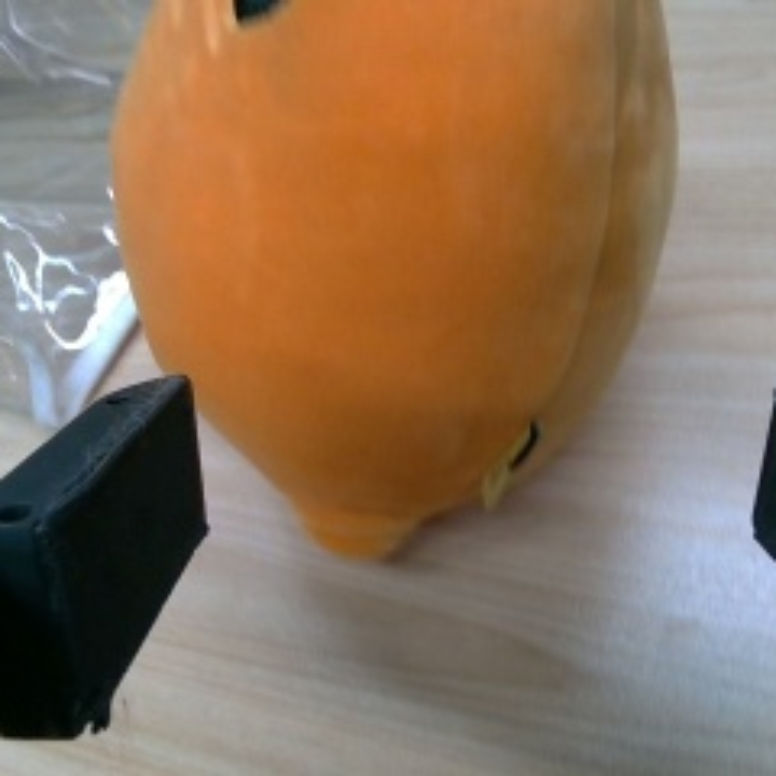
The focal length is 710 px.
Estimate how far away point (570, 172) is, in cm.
9.6
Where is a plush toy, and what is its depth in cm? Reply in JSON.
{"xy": [399, 244], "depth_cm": 10.0}
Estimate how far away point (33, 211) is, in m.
0.297
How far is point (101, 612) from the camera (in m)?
0.072
